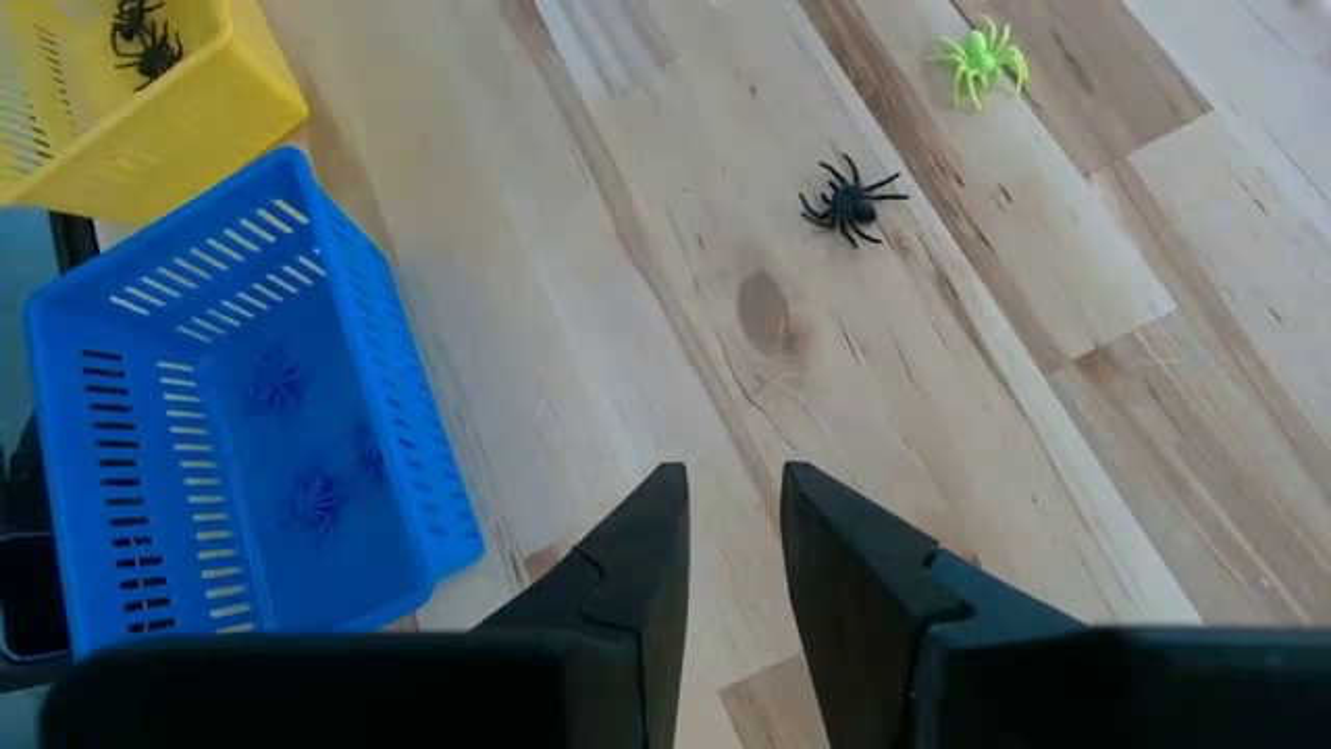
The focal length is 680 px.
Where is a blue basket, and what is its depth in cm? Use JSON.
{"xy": [229, 417], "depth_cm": 26.6}
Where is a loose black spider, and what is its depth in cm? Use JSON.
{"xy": [851, 202], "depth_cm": 22.9}
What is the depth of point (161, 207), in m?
0.282
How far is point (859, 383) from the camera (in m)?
0.217
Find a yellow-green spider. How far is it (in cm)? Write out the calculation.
Location: (978, 59)
Endpoints: (954, 78), (1013, 47)
Apparent size = √((1013 - 954)² + (78 - 47)²) = 67 px
Physical size ≈ 2.2 cm
Depth = focal length · physical size / apparent size = 680 · 2.2 / 67 = 22.3 cm
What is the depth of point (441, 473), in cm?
22.1
